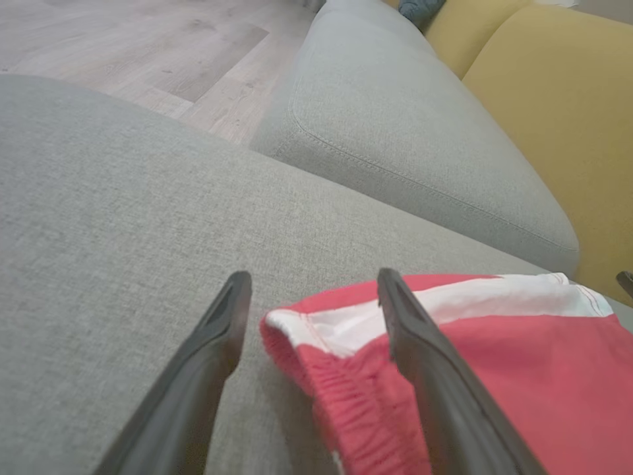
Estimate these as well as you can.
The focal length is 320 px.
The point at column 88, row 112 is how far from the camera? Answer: From the lens, the point at column 88, row 112 is about 22.6 centimetres away.
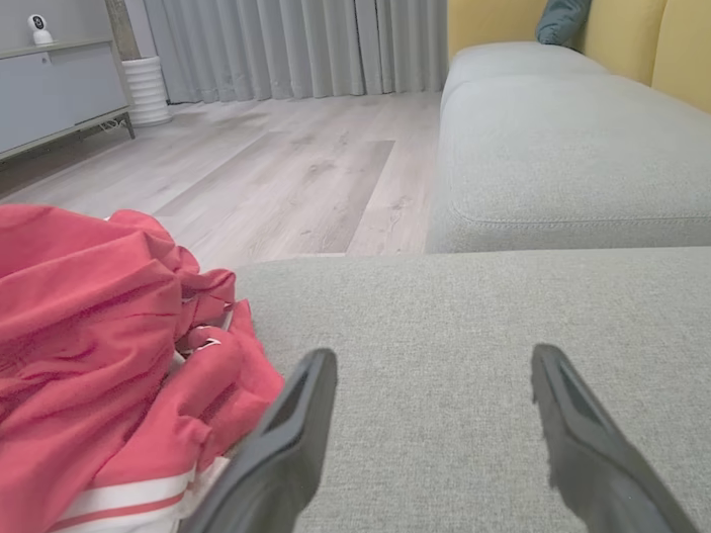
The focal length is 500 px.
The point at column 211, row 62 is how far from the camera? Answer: From the lens, the point at column 211, row 62 is about 385.0 centimetres away.
